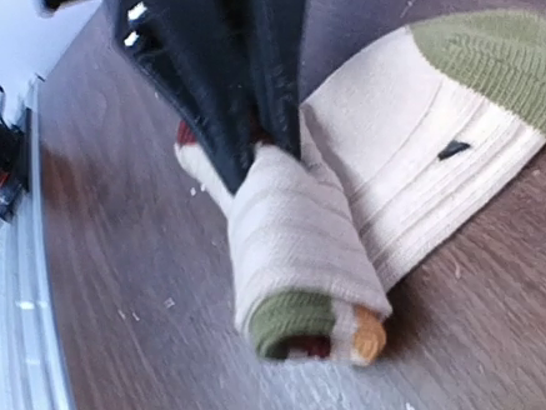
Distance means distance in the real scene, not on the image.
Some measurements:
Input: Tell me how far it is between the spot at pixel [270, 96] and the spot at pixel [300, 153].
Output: 19 mm
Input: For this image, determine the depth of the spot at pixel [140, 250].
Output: 194 mm
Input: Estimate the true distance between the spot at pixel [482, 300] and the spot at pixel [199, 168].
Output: 100 mm
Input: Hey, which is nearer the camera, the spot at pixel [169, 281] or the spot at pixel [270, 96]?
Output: The spot at pixel [270, 96]
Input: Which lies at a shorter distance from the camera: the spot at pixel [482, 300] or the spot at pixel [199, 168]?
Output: The spot at pixel [482, 300]
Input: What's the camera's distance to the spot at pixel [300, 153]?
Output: 126 mm
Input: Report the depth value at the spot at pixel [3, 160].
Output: 387 mm
